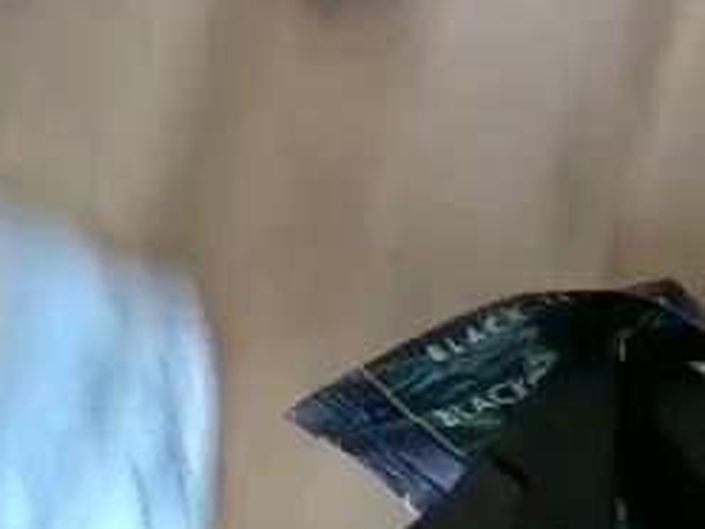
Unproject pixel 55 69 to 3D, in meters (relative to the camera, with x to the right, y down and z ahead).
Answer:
(-0.059, -0.040, 0.201)

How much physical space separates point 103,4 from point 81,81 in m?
0.02

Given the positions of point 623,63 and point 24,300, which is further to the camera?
point 24,300

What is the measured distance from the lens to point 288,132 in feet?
0.62

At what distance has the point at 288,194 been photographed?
0.19 meters

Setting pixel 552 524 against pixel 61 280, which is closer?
pixel 552 524

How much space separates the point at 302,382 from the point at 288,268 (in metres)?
0.02

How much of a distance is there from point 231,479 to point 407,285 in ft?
0.18

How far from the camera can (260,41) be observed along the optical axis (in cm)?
19.0

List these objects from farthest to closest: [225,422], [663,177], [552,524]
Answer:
[225,422]
[663,177]
[552,524]

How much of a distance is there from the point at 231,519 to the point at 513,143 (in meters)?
0.10

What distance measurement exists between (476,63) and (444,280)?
0.142 feet

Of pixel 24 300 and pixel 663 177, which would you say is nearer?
pixel 663 177

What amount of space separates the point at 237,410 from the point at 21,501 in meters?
0.05

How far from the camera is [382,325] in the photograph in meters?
0.19

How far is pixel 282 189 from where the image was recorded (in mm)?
191

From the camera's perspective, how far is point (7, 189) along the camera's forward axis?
205 mm

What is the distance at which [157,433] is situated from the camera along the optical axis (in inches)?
7.93

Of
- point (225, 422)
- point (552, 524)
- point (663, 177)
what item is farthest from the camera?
point (225, 422)

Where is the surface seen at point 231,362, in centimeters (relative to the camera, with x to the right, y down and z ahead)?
(-2.3, 2.0, 19.7)

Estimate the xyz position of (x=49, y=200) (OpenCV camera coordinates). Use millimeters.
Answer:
(-60, -13, 203)

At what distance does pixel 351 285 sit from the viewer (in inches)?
7.46

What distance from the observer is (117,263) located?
7.89 inches
